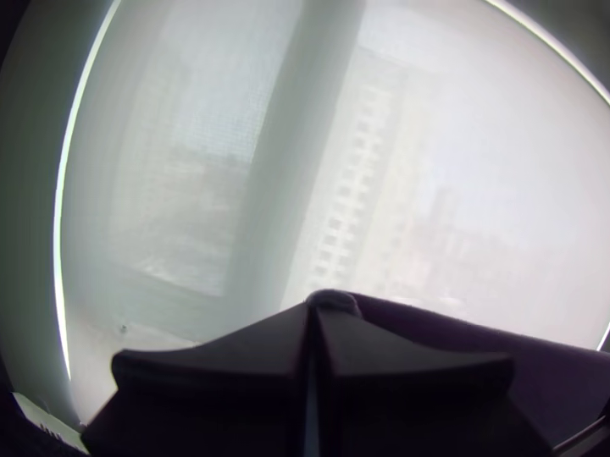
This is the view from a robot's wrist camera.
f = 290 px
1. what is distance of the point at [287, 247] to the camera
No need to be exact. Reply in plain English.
Approximately 55 centimeters.
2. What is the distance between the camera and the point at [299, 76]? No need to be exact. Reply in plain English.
That's 50 centimeters.
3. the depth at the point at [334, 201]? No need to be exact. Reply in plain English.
Estimated at 54 centimeters.
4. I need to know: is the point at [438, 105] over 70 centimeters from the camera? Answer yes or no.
No.
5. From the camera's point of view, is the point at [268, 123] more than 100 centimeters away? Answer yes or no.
No.
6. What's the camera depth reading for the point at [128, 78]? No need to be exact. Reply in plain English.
It's roughly 48 centimeters from the lens.
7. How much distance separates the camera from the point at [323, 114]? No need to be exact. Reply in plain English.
It's about 51 centimeters away.
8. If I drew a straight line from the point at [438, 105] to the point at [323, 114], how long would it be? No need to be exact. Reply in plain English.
They're about 24 centimeters apart.
